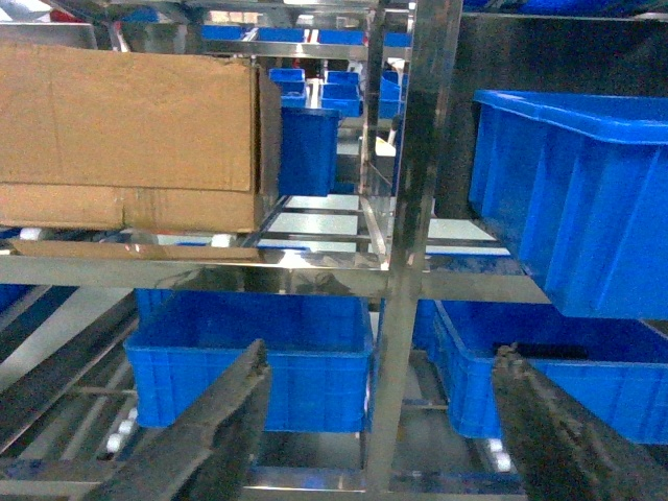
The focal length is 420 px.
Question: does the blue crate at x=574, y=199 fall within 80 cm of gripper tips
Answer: Yes.

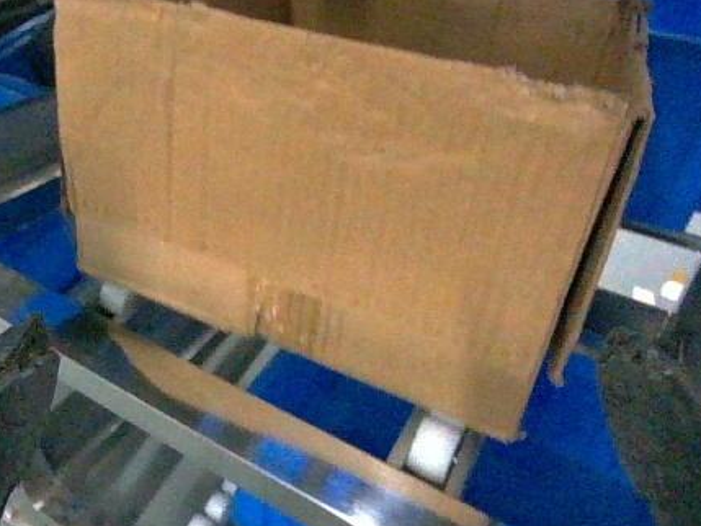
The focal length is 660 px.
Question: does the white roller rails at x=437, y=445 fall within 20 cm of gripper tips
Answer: No.

